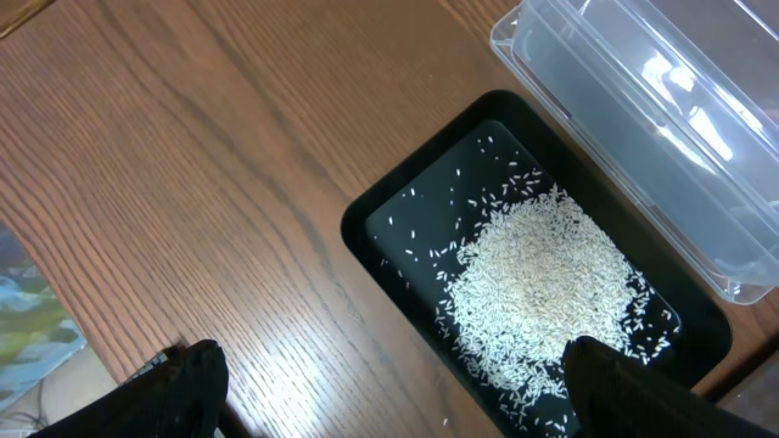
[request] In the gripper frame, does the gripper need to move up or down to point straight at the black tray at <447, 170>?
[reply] down
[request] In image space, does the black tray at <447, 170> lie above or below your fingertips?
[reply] above
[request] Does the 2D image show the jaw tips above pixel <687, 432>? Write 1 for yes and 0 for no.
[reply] 1
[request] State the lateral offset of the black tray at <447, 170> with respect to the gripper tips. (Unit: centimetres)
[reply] right by 4.9
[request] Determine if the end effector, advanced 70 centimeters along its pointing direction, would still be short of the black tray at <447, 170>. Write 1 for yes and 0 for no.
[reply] 0
